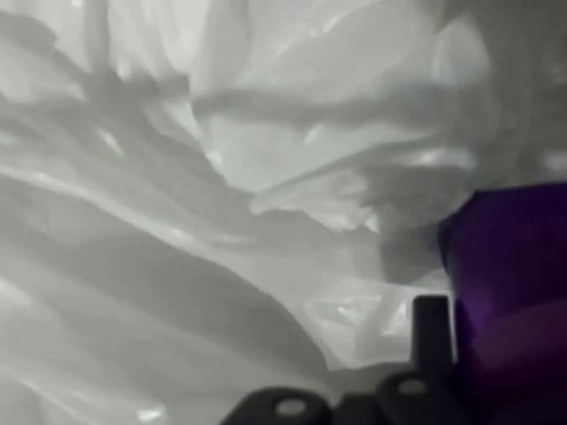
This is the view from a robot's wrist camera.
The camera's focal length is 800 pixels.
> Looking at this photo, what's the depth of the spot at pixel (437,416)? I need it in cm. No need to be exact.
about 11 cm
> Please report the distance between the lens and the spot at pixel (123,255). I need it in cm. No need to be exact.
about 20 cm
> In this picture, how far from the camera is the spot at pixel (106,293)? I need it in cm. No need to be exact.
about 21 cm
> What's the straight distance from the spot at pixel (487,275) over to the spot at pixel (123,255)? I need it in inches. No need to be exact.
about 4 in
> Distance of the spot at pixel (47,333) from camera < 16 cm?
no
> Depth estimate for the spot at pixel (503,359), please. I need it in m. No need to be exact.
about 0.12 m
